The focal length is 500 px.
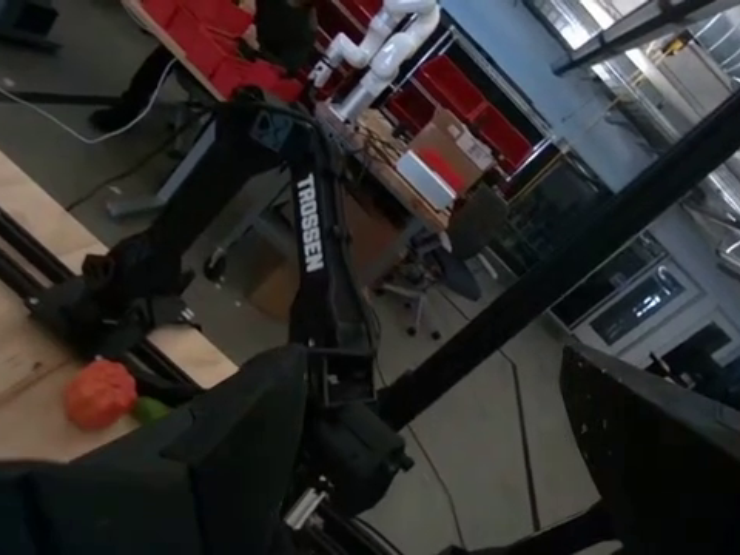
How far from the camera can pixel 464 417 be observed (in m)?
3.283

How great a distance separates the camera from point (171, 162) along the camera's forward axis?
2893 millimetres

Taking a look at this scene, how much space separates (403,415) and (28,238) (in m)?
0.572

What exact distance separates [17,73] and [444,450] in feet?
9.588

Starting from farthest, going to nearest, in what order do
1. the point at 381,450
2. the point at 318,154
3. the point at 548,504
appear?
the point at 548,504
the point at 318,154
the point at 381,450

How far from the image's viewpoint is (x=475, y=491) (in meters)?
2.741

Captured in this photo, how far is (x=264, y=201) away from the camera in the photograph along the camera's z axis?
2340 mm

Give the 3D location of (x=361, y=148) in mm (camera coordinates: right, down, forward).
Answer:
(-34, -547, 2129)

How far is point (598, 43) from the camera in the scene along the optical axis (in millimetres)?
3450

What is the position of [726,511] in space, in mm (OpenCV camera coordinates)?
(45, 29, 60)

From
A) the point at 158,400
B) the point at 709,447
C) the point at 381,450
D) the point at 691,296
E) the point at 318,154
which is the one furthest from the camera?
the point at 691,296

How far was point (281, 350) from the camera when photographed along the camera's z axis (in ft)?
0.327

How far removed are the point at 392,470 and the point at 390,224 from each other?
1.968 meters

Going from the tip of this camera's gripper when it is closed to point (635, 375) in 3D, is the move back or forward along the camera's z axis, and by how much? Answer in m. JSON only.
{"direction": "back", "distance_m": 0.023}

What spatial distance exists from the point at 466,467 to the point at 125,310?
2.553 metres

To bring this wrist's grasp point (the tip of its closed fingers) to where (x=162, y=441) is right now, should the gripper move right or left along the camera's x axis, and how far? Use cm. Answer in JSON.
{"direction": "left", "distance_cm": 4.1}

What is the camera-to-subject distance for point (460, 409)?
10.826 ft

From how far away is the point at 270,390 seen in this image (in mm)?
82

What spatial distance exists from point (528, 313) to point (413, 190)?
66.54 inches

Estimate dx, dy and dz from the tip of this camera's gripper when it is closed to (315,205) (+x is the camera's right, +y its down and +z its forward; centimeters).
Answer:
(-6.7, -8.8, 36.9)

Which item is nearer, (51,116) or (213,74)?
(213,74)

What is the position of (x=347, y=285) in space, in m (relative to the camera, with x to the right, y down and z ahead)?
(-0.020, 0.008, 0.457)

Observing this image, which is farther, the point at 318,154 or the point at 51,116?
the point at 51,116

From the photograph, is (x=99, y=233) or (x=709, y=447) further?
(x=99, y=233)

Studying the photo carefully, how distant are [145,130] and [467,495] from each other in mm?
2763

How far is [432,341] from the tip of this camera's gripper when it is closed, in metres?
3.630

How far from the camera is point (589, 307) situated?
17.725 ft
